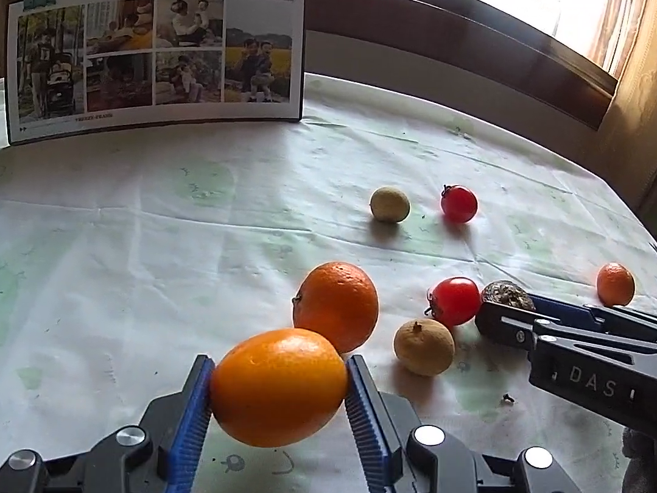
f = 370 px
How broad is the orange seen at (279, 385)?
Somewhere near 4.1 cm.
